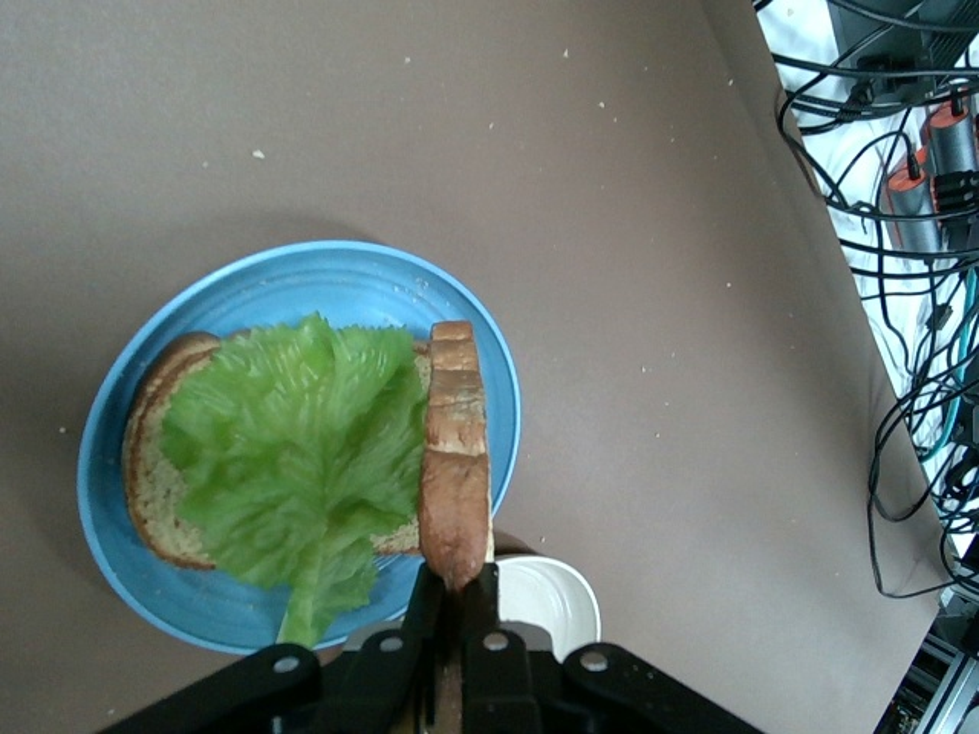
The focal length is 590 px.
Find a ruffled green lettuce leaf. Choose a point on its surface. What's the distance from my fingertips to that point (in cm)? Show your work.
Where the fingertips would meet: at (457, 597), depth ≈ 16.4 cm
Ruffled green lettuce leaf: at (292, 444), depth ≈ 23.7 cm
Forward = object depth − fingertip depth = 23.7 − 16.4 = 7.3 cm
Right of the fingertips ≈ -7.1 cm
Down from the fingertips ≈ -3.4 cm
Total distance = √(forward² + right² + down²) = √(7.3² + (-7.1)² + (-3.4)²) = 10.7 cm
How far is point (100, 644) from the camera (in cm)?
25.9
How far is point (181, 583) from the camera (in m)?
0.256
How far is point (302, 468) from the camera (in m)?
0.240
